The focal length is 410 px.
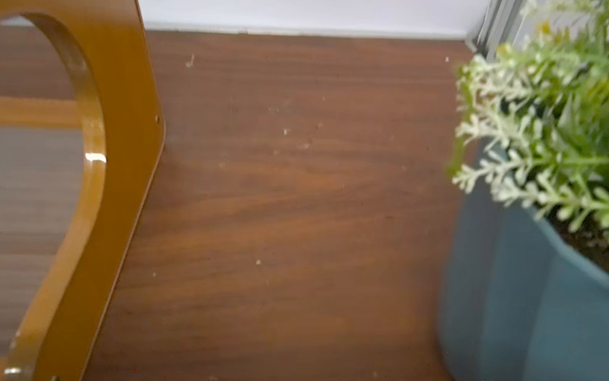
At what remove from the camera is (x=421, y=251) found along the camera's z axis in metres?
0.258

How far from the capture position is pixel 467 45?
49.0 centimetres

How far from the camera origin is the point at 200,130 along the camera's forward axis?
32.1 centimetres

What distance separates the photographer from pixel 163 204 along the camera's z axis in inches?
10.55

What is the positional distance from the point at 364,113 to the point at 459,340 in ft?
0.721

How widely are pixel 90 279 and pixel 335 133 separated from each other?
0.668 ft

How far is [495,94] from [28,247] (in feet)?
0.822

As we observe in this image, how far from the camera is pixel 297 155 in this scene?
1.027 feet

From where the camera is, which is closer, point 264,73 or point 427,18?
point 264,73

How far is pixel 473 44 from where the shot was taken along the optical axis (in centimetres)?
49.1

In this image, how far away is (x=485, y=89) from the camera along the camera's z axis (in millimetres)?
124

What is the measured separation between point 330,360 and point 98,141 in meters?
0.154

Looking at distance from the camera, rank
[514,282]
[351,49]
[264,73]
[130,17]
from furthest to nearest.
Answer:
[351,49] > [264,73] > [130,17] > [514,282]

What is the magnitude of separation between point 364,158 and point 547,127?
20.5 centimetres

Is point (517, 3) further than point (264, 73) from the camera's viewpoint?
Yes

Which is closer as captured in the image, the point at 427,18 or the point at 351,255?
the point at 351,255

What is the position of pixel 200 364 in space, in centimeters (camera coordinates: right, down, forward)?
(-5.0, 8.0, 20.2)

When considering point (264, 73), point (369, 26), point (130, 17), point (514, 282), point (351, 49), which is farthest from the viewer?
point (369, 26)

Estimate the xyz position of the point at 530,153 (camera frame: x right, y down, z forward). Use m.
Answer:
(0.062, -0.009, 0.107)

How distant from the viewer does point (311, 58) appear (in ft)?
1.350

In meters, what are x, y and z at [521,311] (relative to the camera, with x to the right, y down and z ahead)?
(0.072, 0.037, 0.127)

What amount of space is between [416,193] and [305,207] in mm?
84

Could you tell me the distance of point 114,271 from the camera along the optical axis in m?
0.222
